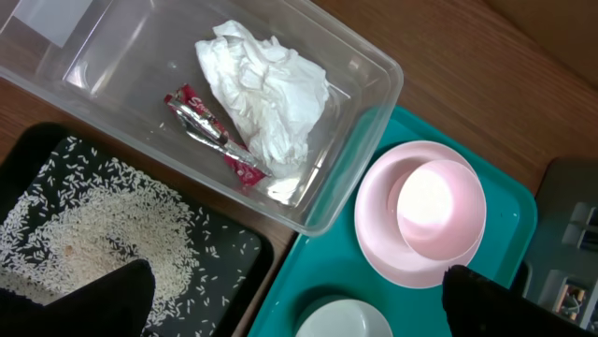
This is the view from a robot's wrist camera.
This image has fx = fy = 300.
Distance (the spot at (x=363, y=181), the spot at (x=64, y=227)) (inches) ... 13.1
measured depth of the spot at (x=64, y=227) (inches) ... 12.5
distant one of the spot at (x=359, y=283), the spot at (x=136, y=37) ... spot at (x=359, y=283)
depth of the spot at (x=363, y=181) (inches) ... 14.4
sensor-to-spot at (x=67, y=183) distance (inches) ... 12.5
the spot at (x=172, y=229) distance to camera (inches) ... 13.4
